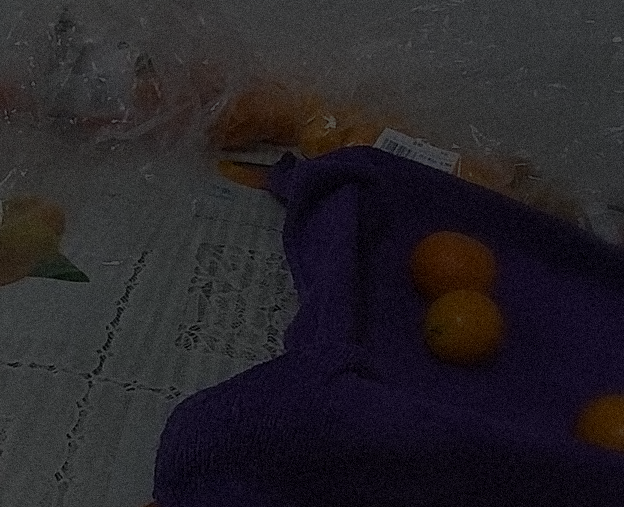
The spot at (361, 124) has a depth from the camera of 373 mm.
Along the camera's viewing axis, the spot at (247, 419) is 130 mm out.
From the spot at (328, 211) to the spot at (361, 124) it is 157 mm.
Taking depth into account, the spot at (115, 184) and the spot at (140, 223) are 42 mm apart.
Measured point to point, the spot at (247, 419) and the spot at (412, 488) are 52 mm apart.
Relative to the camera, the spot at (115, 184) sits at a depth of 272 mm.
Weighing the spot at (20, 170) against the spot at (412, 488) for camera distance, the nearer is the spot at (412, 488).
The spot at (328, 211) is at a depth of 237 mm.
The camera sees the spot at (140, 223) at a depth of 248 mm.
